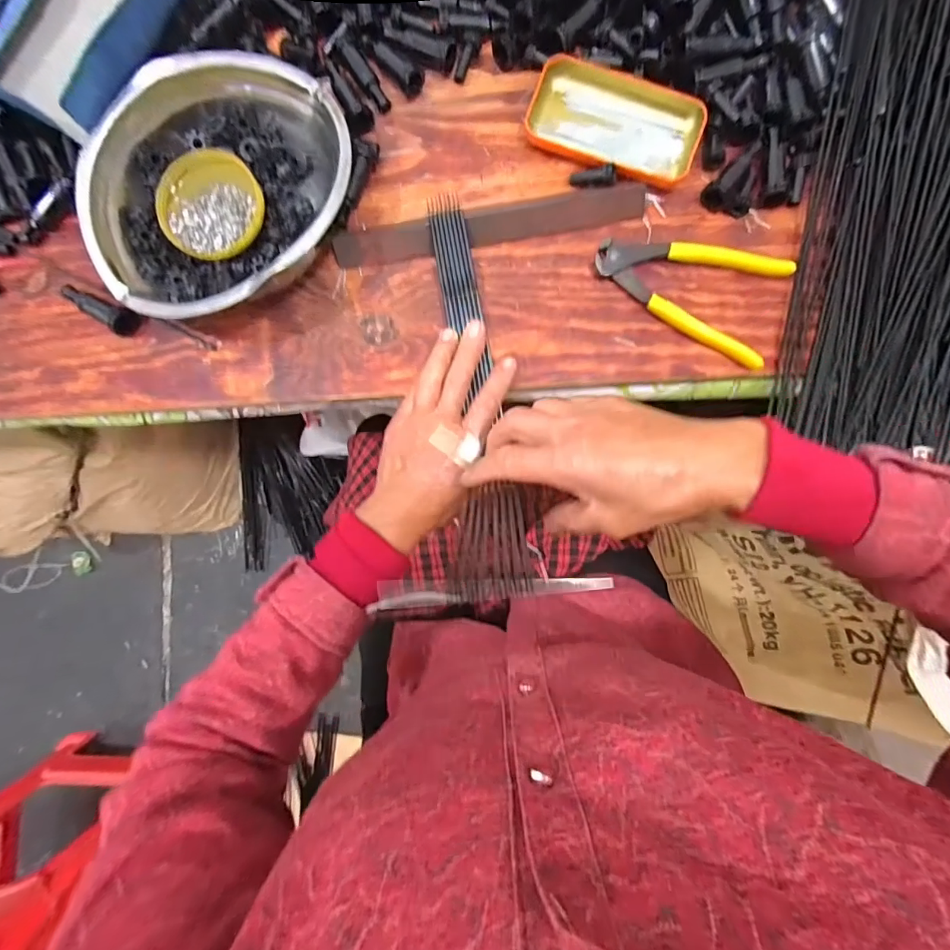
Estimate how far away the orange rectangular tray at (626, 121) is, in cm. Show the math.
Edge pixels: (533, 94), (698, 149)
Real size ≈ 15.0 cm
Apparent size = √((698 − 533)² + (149 − 94)²) = 174 px
Focal length ≈ 470 px
Depth = focal length × real size / apparent size = 470 × 15.0 / 174 = 40.5 cm
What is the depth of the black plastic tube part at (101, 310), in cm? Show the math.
Edge pixels: (60, 289), (138, 330)
Real size ≈ 7.4 cm
Apparent size = √((138 − 60)² + (330 − 289)²) = 88 px
Depth = focal length × real size / apparent size = 470 × 7.4 / 88 = 39.5 cm
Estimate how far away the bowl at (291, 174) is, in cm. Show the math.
Edge pixels: (75, 184), (349, 184)
Real size ≈ 22.1 cm
Apparent size = 349 − 75 = 274 px
Depth = focal length × real size / apparent size = 470 × 22.1 / 274 = 37.9 cm
